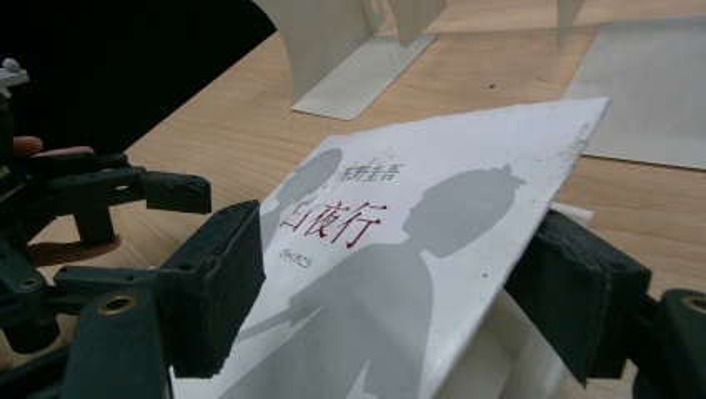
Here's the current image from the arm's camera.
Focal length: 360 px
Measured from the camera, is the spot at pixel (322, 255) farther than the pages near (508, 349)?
No
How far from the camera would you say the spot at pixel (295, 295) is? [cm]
~10.3 cm
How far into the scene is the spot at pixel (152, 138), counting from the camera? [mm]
~455 mm
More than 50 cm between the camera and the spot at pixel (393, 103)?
No
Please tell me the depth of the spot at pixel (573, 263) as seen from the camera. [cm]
~6.6 cm
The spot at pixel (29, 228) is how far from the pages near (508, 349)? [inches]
~9.6 in
